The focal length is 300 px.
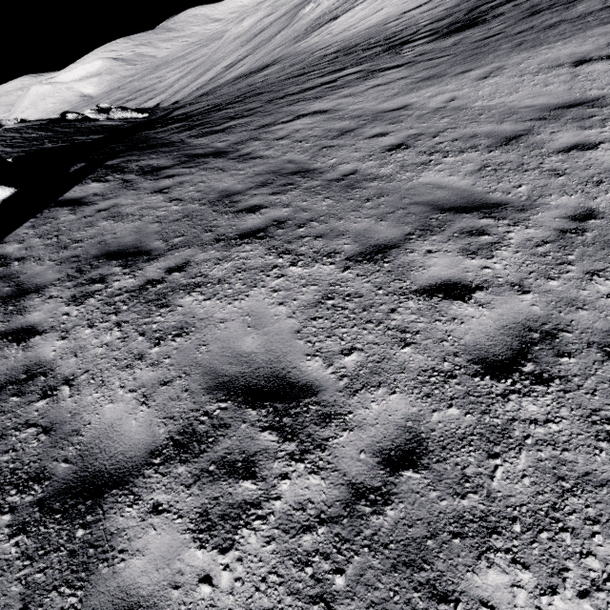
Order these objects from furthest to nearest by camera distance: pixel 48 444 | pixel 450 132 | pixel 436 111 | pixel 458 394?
pixel 436 111 > pixel 450 132 > pixel 48 444 > pixel 458 394

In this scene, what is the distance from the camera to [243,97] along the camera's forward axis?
17125 millimetres

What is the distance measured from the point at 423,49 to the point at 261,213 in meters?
13.3

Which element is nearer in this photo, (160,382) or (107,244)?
(160,382)

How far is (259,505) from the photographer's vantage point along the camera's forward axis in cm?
245

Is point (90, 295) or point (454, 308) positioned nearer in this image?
point (454, 308)

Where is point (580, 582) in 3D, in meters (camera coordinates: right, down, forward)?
(1.67, 1.68, 1.84)

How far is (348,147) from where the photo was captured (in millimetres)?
7695

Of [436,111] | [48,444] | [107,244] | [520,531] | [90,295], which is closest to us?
[520,531]

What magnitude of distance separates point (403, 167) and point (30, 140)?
21.1 m

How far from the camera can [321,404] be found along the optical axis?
2939 mm

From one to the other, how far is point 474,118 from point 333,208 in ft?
14.5

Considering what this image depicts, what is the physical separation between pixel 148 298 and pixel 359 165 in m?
5.23

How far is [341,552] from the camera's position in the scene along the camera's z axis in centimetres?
217

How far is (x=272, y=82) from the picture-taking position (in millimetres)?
19234

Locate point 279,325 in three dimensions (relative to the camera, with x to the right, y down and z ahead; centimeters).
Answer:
(-31, 25, 371)

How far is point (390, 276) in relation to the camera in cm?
395

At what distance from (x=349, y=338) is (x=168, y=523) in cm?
232

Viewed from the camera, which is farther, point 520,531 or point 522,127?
point 522,127

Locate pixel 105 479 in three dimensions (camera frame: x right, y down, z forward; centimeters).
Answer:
(-183, 161, 280)

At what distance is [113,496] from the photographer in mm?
2691

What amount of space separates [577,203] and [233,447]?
18.0 feet

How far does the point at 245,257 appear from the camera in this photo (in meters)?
4.77
